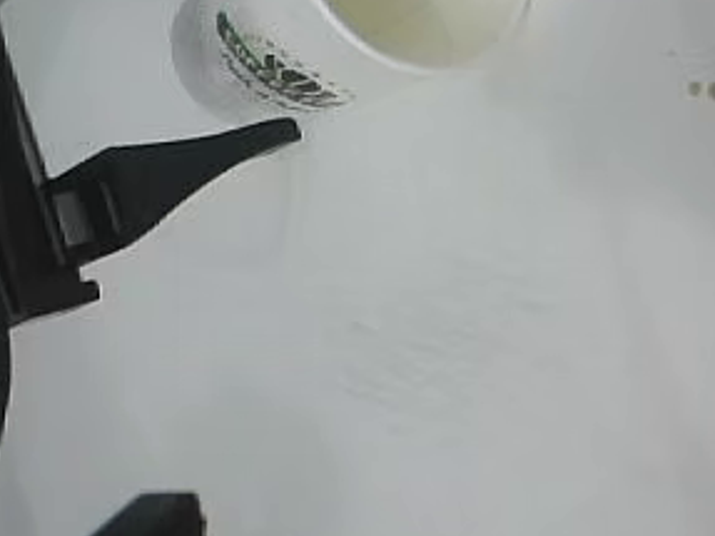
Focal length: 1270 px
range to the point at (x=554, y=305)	0.373 m
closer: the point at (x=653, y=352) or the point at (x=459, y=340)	The point at (x=653, y=352)
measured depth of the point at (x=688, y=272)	0.335 m
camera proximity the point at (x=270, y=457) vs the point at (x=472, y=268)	The point at (x=472, y=268)
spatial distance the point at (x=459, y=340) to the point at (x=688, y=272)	0.092 m
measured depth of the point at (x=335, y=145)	0.444 m
